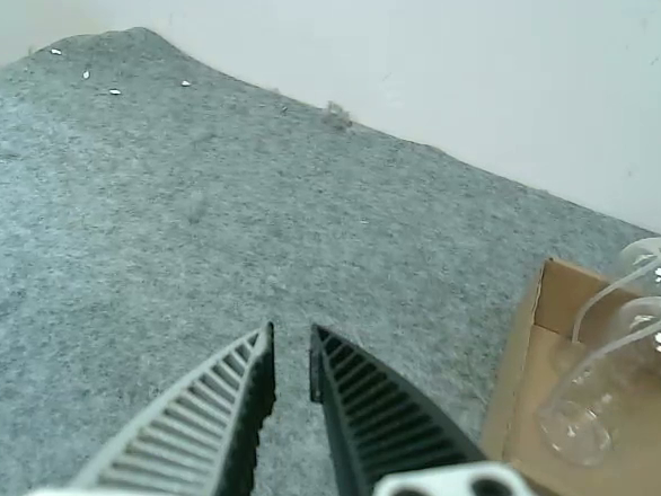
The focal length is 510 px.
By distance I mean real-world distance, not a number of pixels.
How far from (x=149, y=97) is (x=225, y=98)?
0.232 feet

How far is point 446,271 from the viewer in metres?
0.38

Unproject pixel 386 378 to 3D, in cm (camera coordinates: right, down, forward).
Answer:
(1.2, 2.8, 10.9)

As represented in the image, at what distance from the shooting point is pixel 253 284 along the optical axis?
32.4 centimetres

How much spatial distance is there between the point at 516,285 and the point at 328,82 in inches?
11.66

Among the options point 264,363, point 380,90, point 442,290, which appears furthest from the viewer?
point 380,90

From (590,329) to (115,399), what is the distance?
0.28m

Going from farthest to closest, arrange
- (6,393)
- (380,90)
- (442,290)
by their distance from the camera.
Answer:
(380,90), (442,290), (6,393)

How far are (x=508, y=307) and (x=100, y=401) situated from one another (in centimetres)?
27.1

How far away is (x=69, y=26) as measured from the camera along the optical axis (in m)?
0.66

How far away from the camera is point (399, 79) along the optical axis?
0.50m

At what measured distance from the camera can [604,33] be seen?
1.308 feet

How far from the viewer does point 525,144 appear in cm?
48.2

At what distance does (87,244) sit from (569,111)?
1.312ft

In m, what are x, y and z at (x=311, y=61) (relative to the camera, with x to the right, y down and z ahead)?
(-0.020, -0.196, 0.537)

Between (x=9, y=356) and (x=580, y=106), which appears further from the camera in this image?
(x=580, y=106)

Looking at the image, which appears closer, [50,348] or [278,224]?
[50,348]

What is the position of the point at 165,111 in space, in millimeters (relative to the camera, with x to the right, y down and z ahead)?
(-146, -121, 452)

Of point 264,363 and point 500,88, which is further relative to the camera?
point 500,88

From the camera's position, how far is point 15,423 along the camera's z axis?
243mm

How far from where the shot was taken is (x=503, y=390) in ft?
0.94

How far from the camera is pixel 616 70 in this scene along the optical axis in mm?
410

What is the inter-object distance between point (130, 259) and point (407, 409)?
26.4cm
